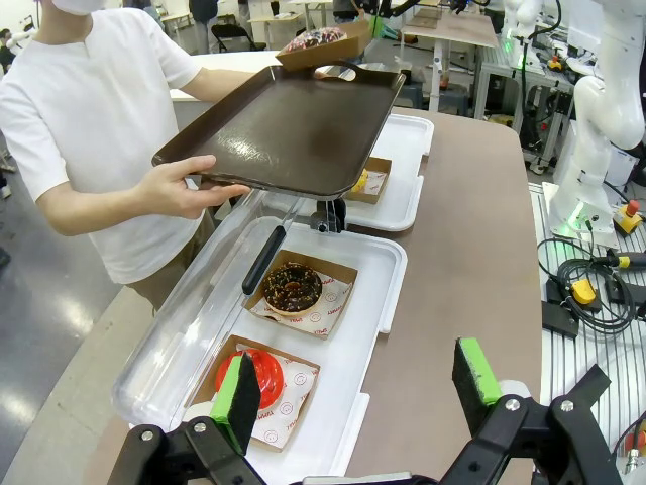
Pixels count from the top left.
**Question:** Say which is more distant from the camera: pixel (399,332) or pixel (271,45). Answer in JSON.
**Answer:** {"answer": "pixel (271,45)"}

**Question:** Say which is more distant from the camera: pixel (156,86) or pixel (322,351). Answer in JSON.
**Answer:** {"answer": "pixel (156,86)"}

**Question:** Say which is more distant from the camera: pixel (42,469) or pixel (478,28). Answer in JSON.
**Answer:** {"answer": "pixel (478,28)"}

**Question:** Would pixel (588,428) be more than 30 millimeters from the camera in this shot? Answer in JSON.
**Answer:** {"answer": true}

